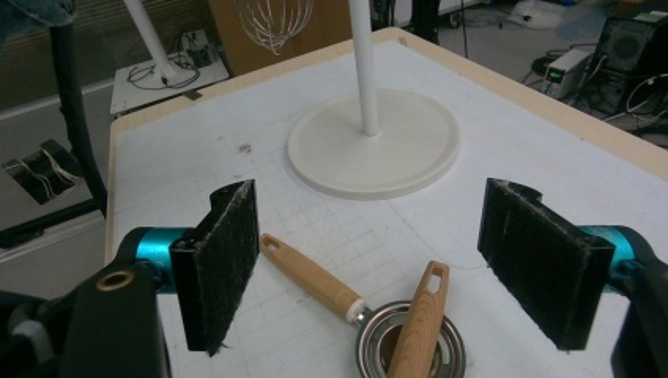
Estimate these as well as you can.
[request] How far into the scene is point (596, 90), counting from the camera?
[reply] around 4.6 feet
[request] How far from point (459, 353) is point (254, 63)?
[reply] around 6.3 feet
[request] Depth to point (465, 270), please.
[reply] around 0.9 feet
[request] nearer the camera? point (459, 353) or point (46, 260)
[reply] point (459, 353)
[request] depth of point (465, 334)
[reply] around 0.8 feet
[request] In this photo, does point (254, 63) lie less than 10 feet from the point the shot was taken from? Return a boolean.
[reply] true
